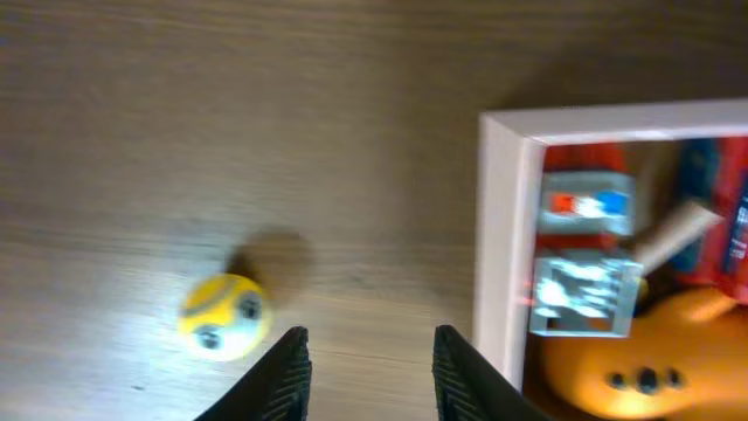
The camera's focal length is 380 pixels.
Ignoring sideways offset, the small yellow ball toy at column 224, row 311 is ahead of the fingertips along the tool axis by 4.7 inches.
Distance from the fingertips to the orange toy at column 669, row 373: 7.7 inches.
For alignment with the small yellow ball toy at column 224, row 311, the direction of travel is left.
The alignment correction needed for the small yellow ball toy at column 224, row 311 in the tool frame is 3.8 inches left and 3.7 inches down.
